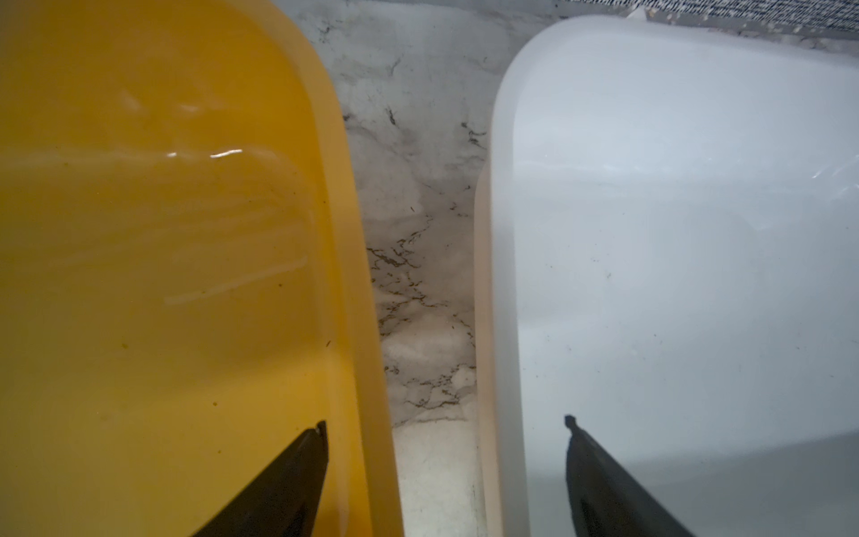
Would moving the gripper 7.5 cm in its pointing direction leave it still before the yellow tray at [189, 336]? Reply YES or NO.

NO

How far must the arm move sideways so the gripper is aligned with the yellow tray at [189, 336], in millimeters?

108 mm left

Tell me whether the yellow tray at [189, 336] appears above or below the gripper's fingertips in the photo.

above

